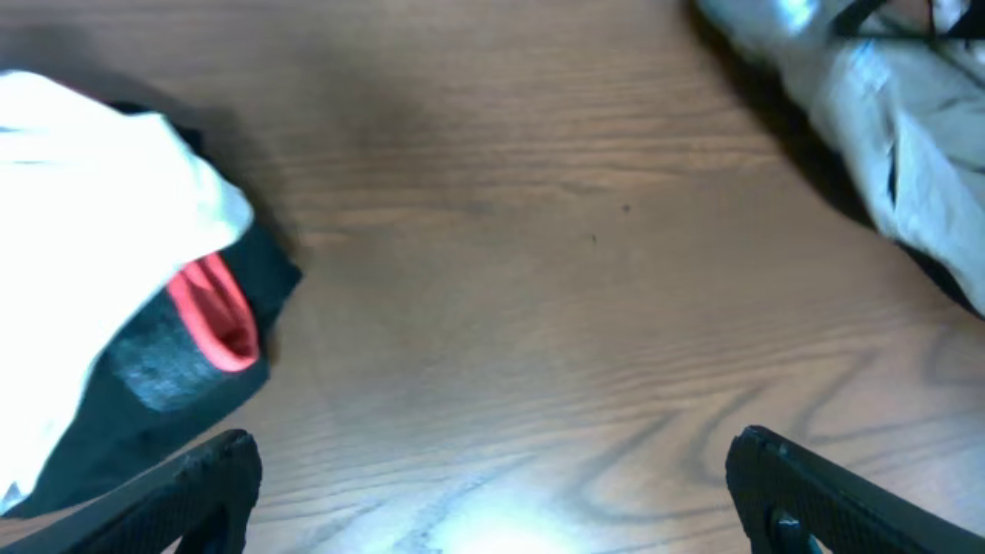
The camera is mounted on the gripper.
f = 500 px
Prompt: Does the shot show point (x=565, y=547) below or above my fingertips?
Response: below

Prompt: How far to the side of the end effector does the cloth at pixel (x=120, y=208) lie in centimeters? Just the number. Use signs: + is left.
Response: 17.2

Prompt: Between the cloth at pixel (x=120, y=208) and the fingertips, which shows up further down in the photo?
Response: the fingertips

